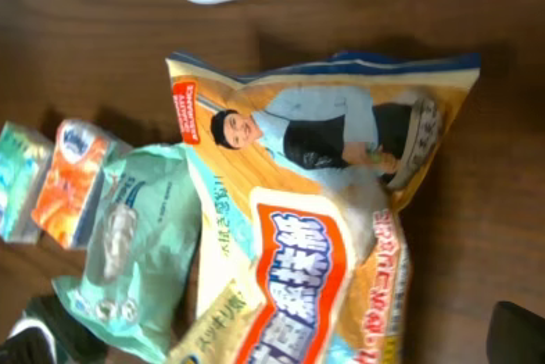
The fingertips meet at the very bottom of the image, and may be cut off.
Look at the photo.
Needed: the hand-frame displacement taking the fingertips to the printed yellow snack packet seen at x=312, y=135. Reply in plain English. I'd say 2 centimetres right, 2 centimetres up and 9 centimetres forward.
